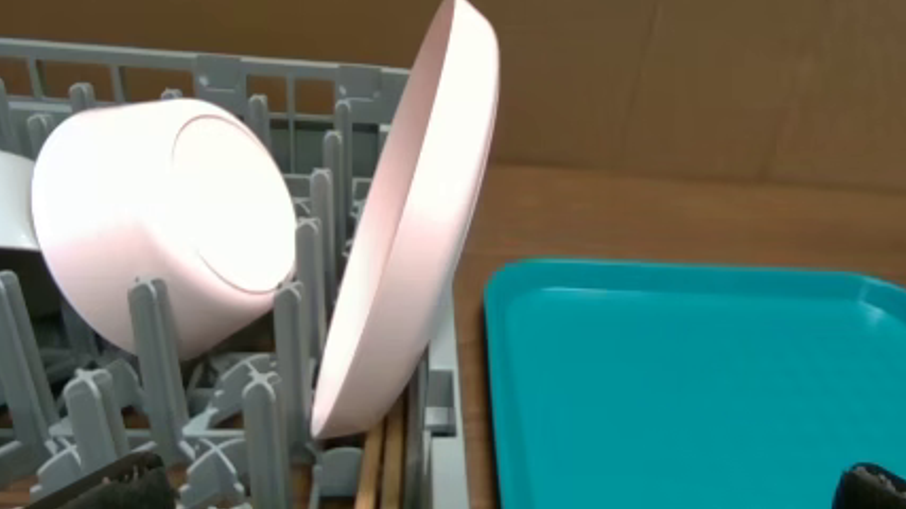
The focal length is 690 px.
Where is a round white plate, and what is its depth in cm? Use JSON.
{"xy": [431, 164], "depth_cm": 20.0}
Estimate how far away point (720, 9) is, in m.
0.561
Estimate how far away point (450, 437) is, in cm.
19.4
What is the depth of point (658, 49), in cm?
57.6
